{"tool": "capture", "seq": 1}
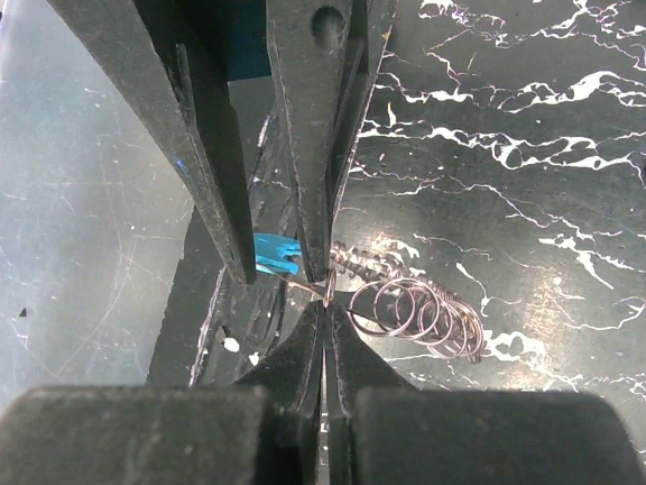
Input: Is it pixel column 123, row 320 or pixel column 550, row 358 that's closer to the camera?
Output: pixel column 550, row 358
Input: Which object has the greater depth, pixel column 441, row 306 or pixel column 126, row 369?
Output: pixel column 126, row 369
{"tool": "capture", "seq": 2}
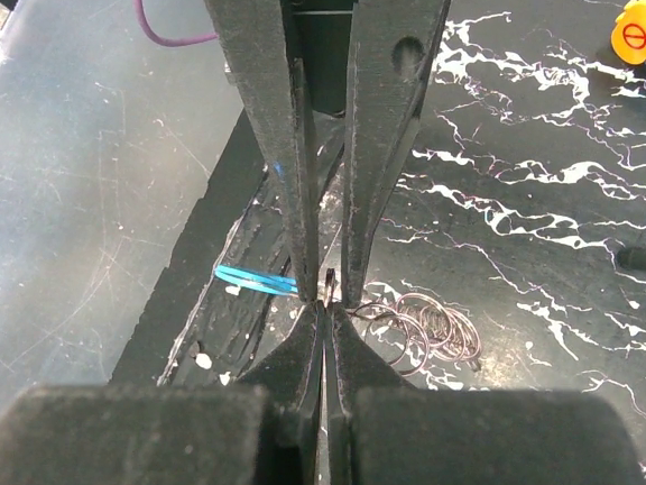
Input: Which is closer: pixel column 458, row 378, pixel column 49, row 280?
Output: pixel column 458, row 378
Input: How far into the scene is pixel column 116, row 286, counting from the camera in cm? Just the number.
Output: 47.6
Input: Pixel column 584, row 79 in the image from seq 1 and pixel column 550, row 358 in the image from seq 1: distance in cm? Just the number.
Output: 22.7
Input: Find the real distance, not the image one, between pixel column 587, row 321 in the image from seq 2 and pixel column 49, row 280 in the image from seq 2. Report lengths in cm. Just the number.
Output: 55.0
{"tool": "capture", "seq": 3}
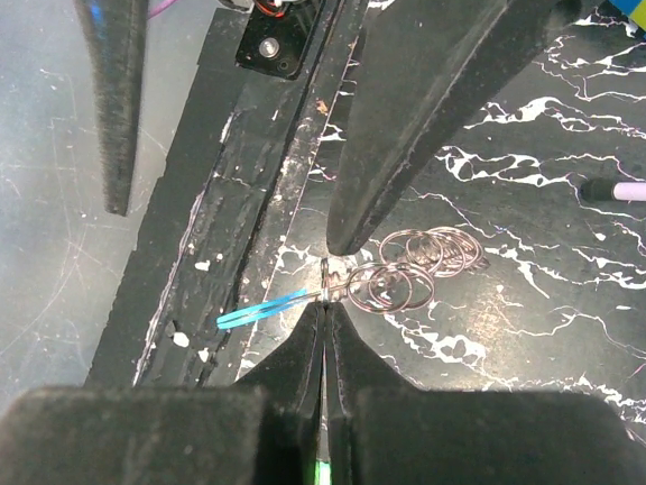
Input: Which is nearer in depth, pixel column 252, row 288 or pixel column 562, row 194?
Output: pixel column 562, row 194
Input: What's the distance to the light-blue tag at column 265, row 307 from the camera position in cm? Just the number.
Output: 42.1
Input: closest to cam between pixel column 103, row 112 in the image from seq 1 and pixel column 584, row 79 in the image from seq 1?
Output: pixel column 584, row 79 in the image from seq 1
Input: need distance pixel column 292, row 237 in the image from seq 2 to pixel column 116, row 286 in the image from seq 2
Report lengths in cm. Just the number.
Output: 40.4
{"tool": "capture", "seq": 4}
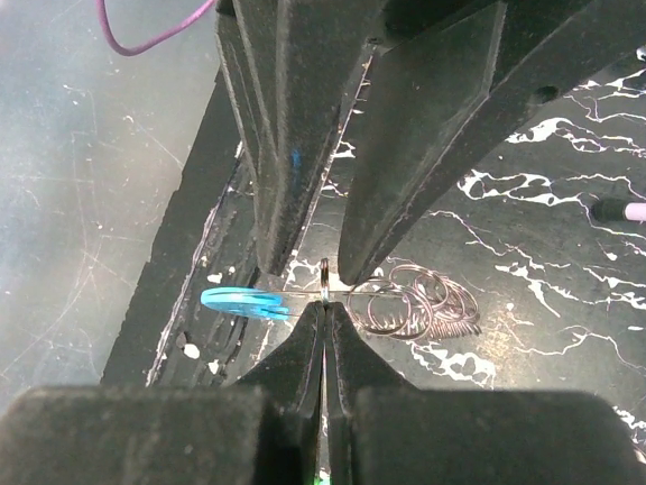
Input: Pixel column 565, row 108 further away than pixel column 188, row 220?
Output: No
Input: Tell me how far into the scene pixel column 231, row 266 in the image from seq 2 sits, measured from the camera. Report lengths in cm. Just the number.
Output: 44.8
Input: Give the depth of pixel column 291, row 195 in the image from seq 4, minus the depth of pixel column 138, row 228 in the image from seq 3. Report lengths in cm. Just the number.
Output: -34.9
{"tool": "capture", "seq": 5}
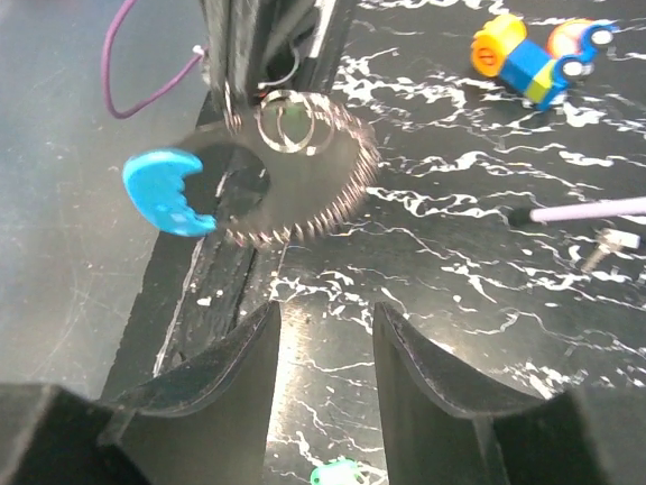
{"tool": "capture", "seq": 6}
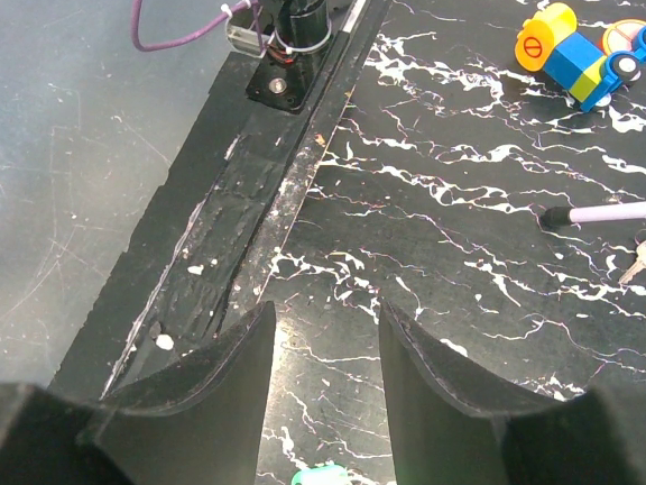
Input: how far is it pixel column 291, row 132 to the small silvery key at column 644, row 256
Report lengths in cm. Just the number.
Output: 37.9
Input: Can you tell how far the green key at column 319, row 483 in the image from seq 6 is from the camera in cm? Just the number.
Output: 37.0
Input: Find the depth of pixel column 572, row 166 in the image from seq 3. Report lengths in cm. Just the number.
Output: 36.8
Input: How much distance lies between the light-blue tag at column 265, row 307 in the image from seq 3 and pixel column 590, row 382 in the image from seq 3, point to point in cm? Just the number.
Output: 28.6
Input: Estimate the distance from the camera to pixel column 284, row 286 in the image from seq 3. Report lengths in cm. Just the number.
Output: 41.6
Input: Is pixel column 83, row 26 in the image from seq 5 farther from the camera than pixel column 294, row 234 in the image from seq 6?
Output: Yes
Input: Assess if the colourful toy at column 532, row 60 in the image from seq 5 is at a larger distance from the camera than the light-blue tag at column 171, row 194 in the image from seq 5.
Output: Yes
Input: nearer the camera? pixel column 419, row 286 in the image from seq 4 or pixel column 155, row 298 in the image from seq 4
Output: pixel column 419, row 286 in the image from seq 4
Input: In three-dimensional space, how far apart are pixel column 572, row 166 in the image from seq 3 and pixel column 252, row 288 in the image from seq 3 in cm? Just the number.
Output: 30.6
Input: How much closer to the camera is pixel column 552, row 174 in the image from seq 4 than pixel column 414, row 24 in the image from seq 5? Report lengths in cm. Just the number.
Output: 18.0
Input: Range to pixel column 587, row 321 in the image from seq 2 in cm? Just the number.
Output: 36.2
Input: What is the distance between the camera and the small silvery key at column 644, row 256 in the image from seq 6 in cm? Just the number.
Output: 41.0
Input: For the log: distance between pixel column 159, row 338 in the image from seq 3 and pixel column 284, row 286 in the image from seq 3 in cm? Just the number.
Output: 14.2
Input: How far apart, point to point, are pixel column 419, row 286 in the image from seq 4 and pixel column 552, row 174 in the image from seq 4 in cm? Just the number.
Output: 14.9
